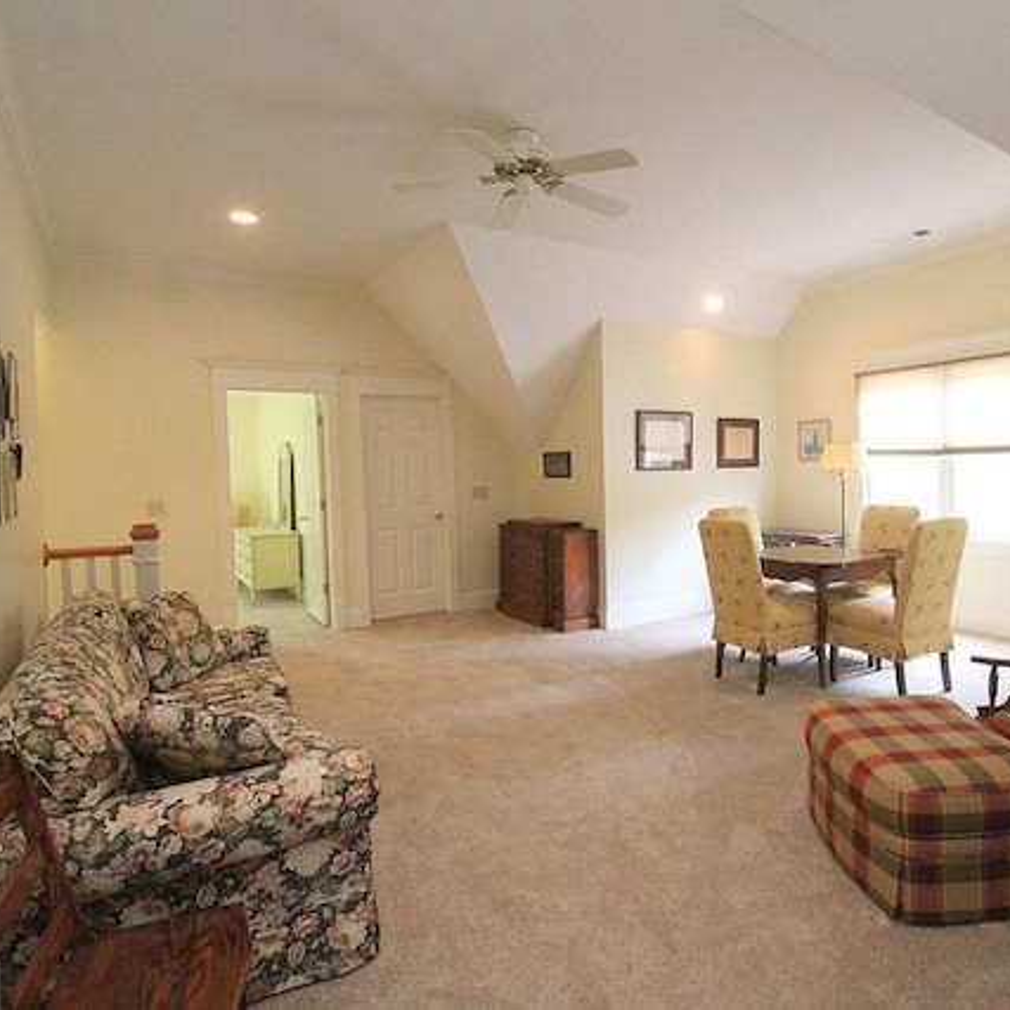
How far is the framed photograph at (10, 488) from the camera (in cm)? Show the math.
Edges: (10, 443), (10, 522)
Actual size ≈ 30.0 cm
Size in pixels = 522 − 443 = 79 px
Focal length ≈ 700 px
Depth = focal length × actual size ÷ size in pixels = 700 × 30.0 ÷ 79 = 265.8 cm
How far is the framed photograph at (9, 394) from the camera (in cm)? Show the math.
Edges: (8, 350), (14, 439)
Actual size ≈ 36.2 cm
Size in pixels = √((14 − 8)² + (439 − 350)²) = 89 px
Depth = focal length × actual size ÷ size in pixels = 700 × 36.2 ÷ 89 = 284.7 cm
